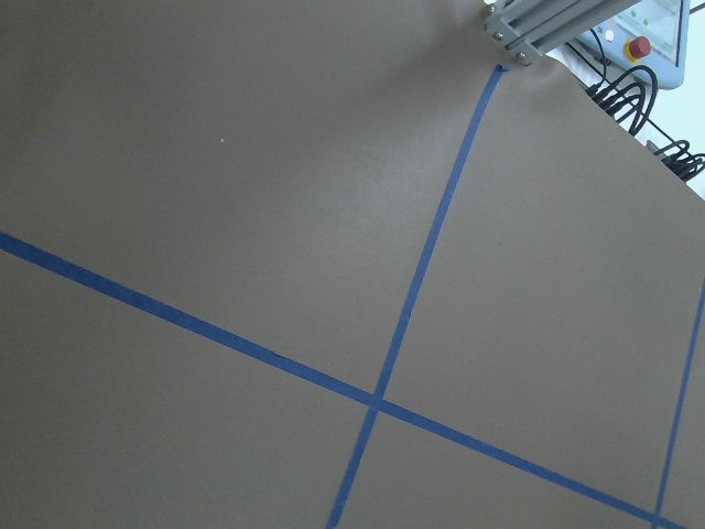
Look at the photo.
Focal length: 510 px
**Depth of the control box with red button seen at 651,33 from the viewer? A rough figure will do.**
75 centimetres

